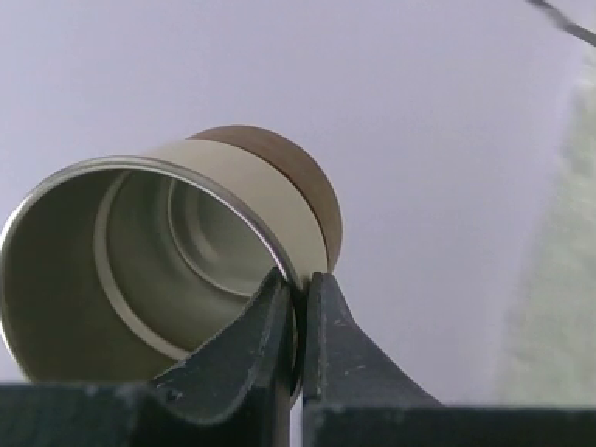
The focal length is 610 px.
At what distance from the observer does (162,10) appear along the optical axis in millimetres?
544

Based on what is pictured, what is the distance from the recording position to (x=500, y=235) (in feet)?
2.061

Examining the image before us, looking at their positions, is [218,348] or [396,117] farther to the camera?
[396,117]

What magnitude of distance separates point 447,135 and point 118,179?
463 millimetres

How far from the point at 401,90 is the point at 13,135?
367 mm

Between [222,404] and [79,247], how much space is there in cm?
11.1

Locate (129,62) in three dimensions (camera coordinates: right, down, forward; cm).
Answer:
(-15.5, -14.8, 56.5)

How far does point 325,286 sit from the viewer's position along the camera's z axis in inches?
5.04

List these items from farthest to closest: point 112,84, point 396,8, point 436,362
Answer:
point 436,362 → point 112,84 → point 396,8

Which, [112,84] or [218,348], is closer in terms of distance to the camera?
[218,348]

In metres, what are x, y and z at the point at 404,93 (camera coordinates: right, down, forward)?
(0.101, -0.122, 0.567)

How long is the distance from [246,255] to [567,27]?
0.465 metres

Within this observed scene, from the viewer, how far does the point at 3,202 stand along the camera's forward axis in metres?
0.615

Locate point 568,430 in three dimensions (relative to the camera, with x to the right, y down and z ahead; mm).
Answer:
(15, 11, 32)

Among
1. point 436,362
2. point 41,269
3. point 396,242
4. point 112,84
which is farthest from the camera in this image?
point 436,362

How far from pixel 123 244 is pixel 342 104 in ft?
1.383

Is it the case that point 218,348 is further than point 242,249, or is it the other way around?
point 242,249

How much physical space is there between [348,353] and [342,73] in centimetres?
49.7

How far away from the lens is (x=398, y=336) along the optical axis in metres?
0.689

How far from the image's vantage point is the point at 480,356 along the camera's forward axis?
2.285 feet

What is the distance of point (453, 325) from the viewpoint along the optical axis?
0.679 meters

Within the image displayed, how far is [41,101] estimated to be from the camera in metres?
0.567

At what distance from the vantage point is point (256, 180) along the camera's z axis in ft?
0.475
